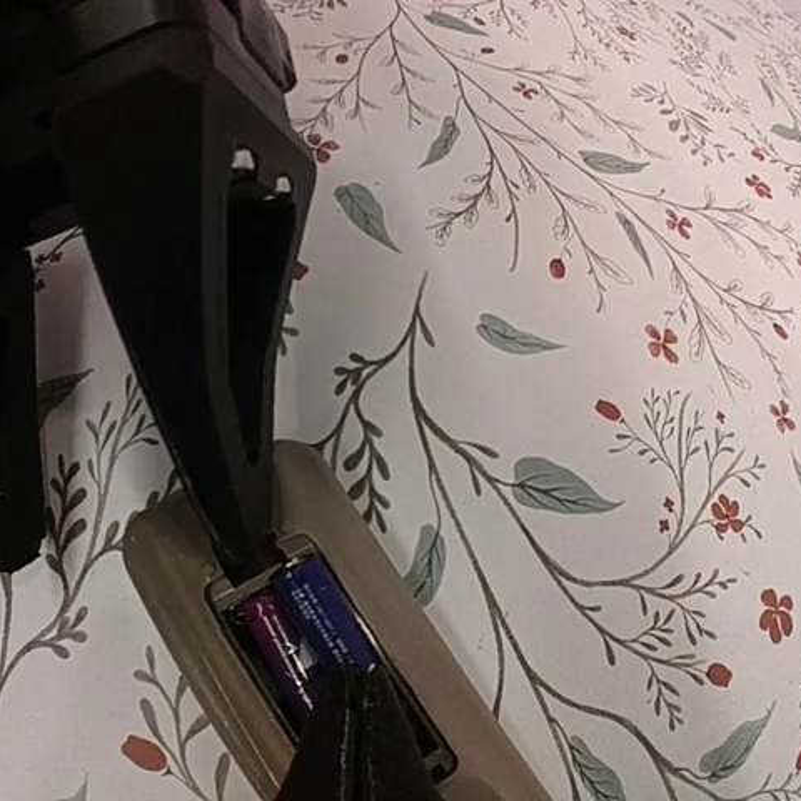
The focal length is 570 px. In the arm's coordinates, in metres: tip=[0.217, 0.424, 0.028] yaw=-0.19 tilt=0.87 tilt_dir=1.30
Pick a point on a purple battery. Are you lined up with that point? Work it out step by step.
Purple battery: pixel (287, 658)
Spot straight below the gripper: (345, 678)
Offset right in the image ≈ -0.012 m
Offset up in the image ≈ 0.006 m
Image right, in the arm's axes = (cos(yaw), sin(yaw)) = (cos(-0.19), sin(-0.19)) = (0.982, -0.189)
Image up, in the arm's axes = (-sin(yaw), cos(yaw)) = (0.189, 0.982)
Move = offset right · image right + offset up · image up = -0.012 · (0.982, -0.189) + 0.006 · (0.189, 0.982) = (-0.011, 0.008) m
Goal = tip + move = (0.217, 0.424) + (-0.011, 0.008) = (0.206, 0.432) m
Length of the move = √((-0.011)² + 0.008²) = 0.014 m
Lined up (within 0.02 m)? 0.014 < 0.02, so yes
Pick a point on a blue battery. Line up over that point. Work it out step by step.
Blue battery: pixel (314, 601)
Spot straight below the gripper: (345, 678)
Offset right in the image ≈ -0.007 m
Offset up in the image ≈ 0.016 m
Image right, in the arm's axes = (cos(yaw), sin(yaw)) = (cos(-0.19), sin(-0.19)) = (0.982, -0.189)
Image up, in the arm's axes = (-sin(yaw), cos(yaw)) = (0.189, 0.982)
Move = offset right · image right + offset up · image up = -0.007 · (0.982, -0.189) + 0.016 · (0.189, 0.982) = (-0.004, 0.017) m
Goal = tip + move = (0.217, 0.424) + (-0.004, 0.017) = (0.213, 0.441) m
Length of the move = √((-0.004)² + 0.017²) = 0.017 m
Lined up before the move (within 0.02 m)? 0.017 < 0.02, so yes
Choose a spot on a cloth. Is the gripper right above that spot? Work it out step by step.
Cloth: pixel (581, 366)
Spot straight below the gripper: (345, 678)
Offset right in the image ≈ 0.070 m
Offset up in the image ≈ 0.081 m
Image right, in the arm's axes = (cos(yaw), sin(yaw)) = (cos(-0.19), sin(-0.19)) = (0.982, -0.189)
Image up, in the arm's axes = (-sin(yaw), cos(yaw)) = (0.189, 0.982)
Move = offset right · image right + offset up · image up = 0.070 · (0.982, -0.189) + 0.081 · (0.189, 0.982) = (0.084, 0.066) m
Goal = tip + move = (0.217, 0.424) + (0.084, 0.066) = (0.301, 0.490) m
Length of the move = √(0.084² + 0.066²) = 0.107 m
Lined up (within 0.02 m)? 0.107 ≥ 0.02, so no
